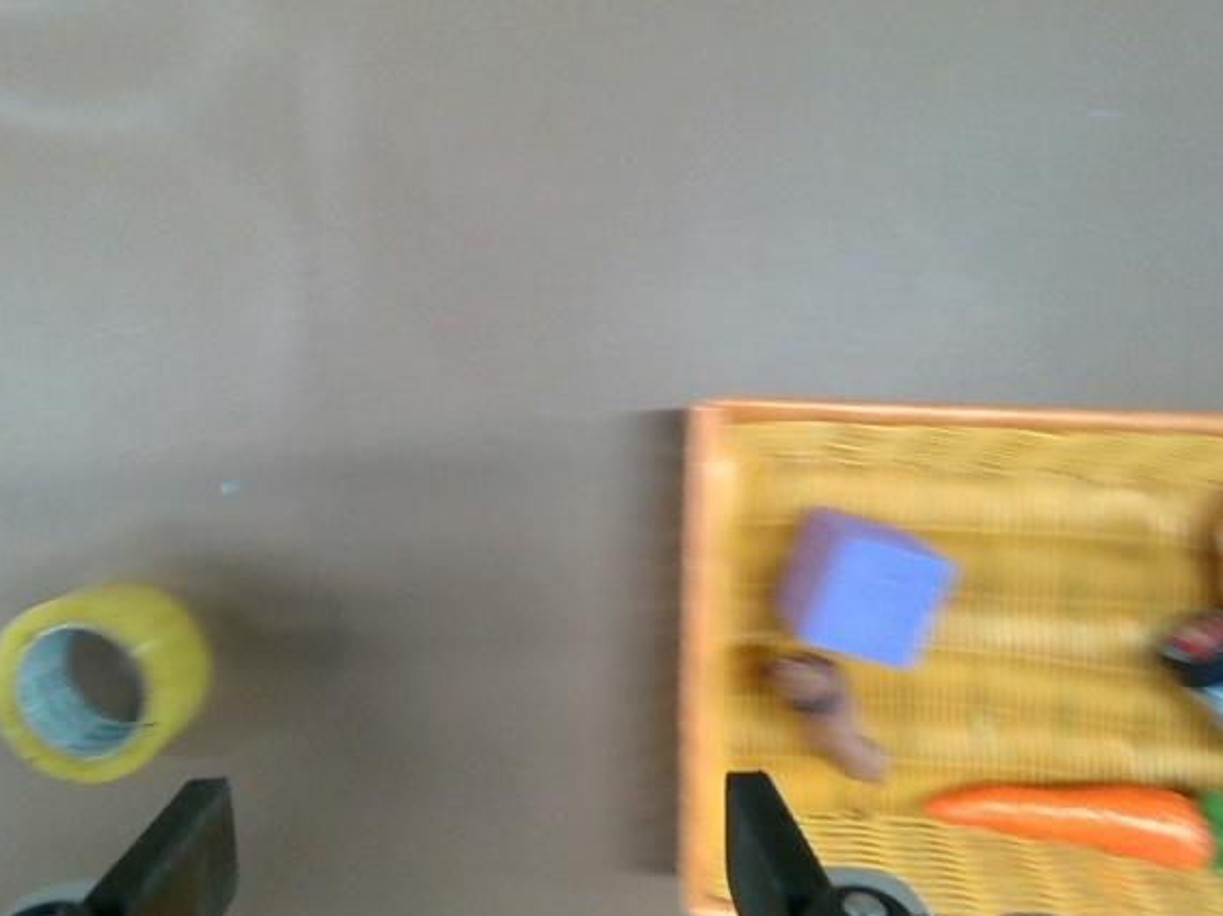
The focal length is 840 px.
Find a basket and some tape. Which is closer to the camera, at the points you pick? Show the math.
Basket: pixel (1074, 517), depth ≈ 47.2 cm
Tape: pixel (98, 672), depth ≈ 52.4 cm
Compare the depths: 47.2 < 52.4
Answer: basket
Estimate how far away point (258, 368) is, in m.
0.50
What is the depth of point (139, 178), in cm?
49.2
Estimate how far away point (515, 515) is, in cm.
49.5
